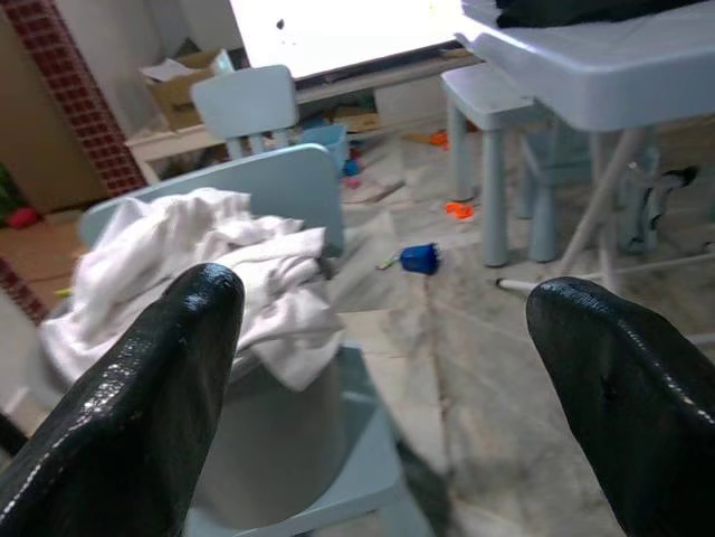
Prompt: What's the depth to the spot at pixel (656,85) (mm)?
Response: Depth: 292 mm.

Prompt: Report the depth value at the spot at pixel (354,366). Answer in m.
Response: 0.777 m from the camera.

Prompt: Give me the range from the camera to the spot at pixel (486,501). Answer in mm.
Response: Approximately 835 mm.

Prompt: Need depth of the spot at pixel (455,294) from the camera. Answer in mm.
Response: Close to 1304 mm.

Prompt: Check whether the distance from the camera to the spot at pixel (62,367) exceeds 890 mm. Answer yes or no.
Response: no

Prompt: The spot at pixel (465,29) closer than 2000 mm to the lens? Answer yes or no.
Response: yes

